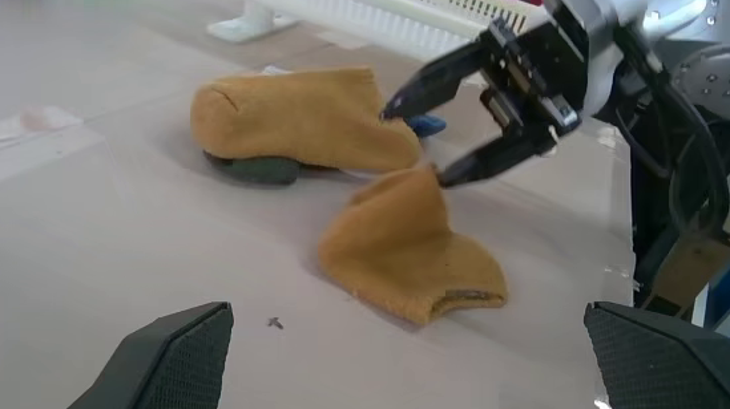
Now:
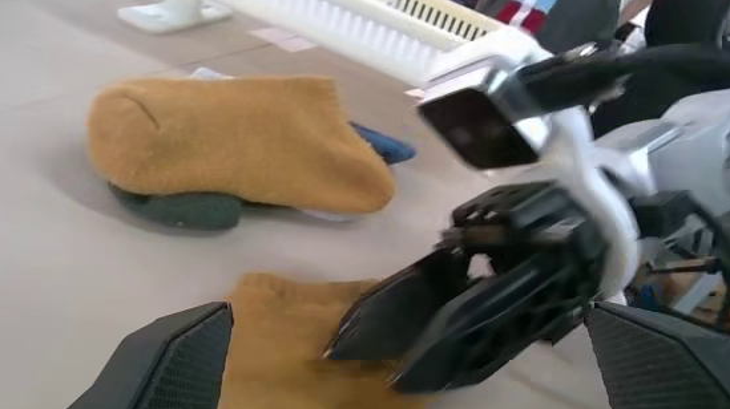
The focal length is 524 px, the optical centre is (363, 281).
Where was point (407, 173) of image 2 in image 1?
[437, 143]
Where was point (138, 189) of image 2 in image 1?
[224, 155]
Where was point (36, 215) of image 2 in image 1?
[157, 175]
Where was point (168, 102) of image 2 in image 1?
[244, 92]
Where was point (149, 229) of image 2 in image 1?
[232, 183]
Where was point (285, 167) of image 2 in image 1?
[331, 138]
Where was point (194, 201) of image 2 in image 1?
[264, 162]
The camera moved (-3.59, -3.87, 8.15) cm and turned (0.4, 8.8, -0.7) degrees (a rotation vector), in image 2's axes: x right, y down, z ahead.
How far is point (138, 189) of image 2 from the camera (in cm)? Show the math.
Same point in image 1: (224, 155)
Lens distortion: small
Without the rotation = (224, 155) rotated by (-0.4, -8.8, 0.7) degrees = (135, 150)
Shift in y = 150 - 189 = -39 px
Pixels from centre = 150 - 281 = -131 px
Depth = (focal length * move down - pixels from centre * move ahead) / shift = (524 * (-3.87) - (-131) * 8.15) / (-39) = (-2027.88 - (-1067.65)) / (-39) = -960.23 / (-39) = 24.6 cm
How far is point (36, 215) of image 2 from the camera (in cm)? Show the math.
Same point in image 1: (157, 175)
Lens distortion: small
Without the rotation = (157, 175) rotated by (-0.4, -8.8, 0.7) degrees = (59, 168)
Shift in y = 168 - 215 = -47 px
Pixels from centre = 168 - 281 = -113 px
Depth = (focal length * move down - pixels from centre * move ahead) / shift = (524 * (-3.87) - (-113) * 8.15) / (-47) = (-2027.88 - (-920.95)) / (-47) = -1106.93 / (-47) = 23.6 cm
